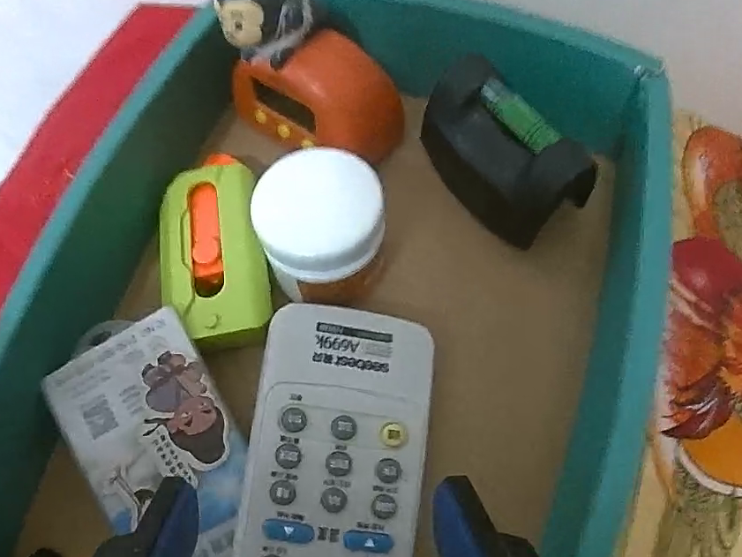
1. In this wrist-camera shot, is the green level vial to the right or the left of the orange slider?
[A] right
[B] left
[A] right
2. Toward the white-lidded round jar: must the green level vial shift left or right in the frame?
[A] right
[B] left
[B] left
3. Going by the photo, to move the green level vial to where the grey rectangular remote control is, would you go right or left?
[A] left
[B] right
[A] left
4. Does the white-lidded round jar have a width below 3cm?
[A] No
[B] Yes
[A] No
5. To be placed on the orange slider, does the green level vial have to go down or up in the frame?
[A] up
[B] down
[B] down
